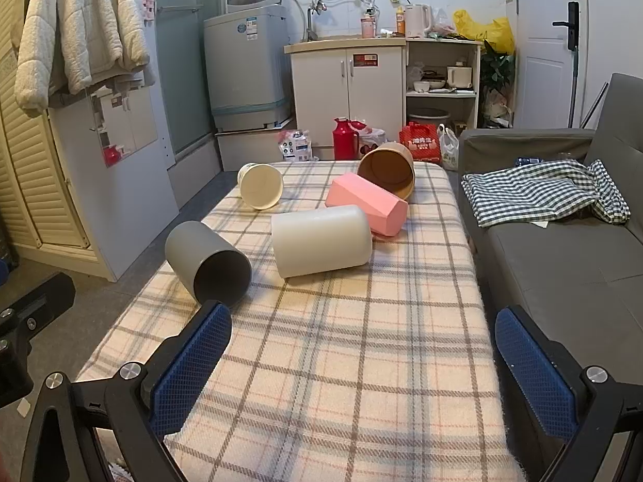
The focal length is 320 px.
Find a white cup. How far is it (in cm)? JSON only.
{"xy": [260, 181], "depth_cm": 48.7}
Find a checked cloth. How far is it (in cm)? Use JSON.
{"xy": [549, 190], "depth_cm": 84.9}
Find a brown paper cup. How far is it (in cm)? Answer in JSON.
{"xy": [389, 165], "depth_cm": 52.4}
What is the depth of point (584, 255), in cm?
65.2
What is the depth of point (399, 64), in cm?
181.4
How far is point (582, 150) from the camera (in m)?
1.01
